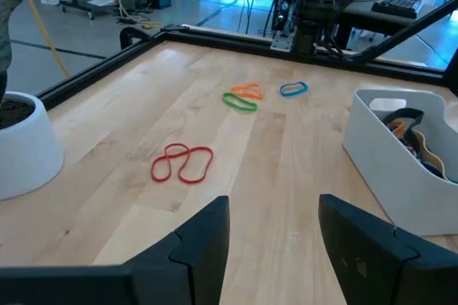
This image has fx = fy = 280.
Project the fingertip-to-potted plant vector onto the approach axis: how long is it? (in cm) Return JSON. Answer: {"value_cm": 14.4}
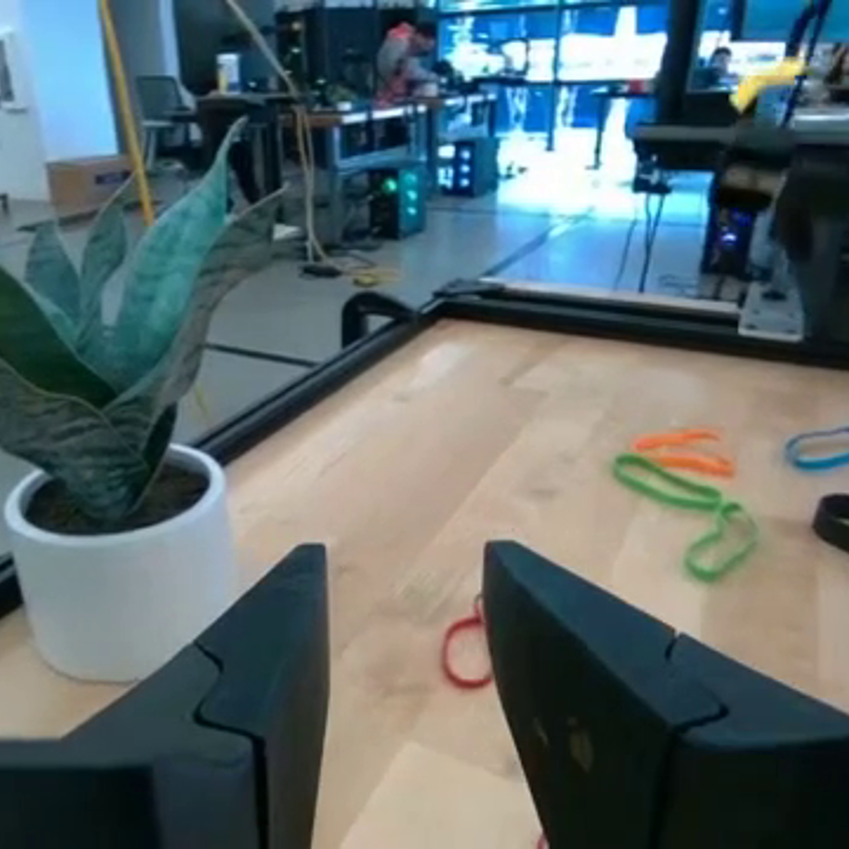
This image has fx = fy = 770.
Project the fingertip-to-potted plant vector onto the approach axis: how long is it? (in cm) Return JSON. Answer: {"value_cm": 17.7}
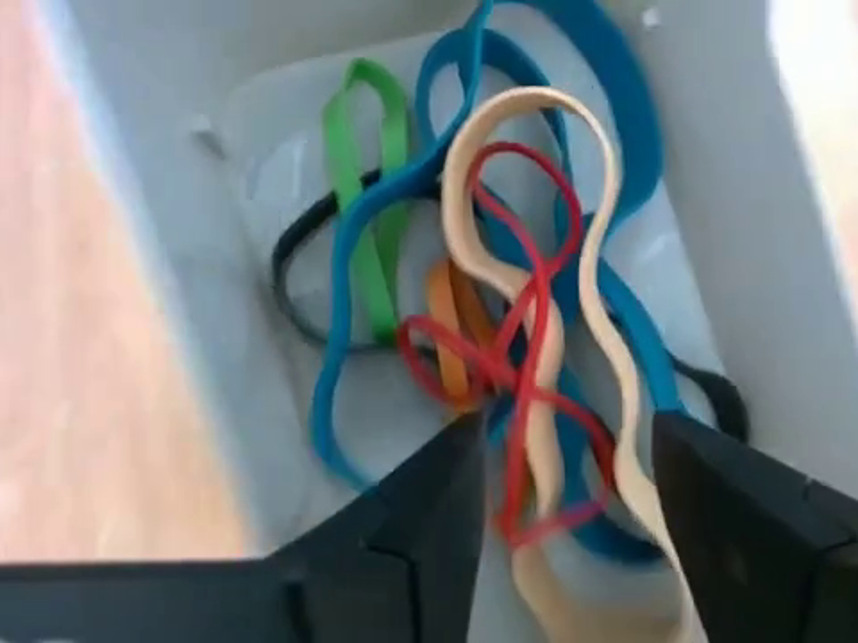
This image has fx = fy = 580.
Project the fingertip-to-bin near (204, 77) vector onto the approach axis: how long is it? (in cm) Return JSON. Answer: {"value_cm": 6.4}
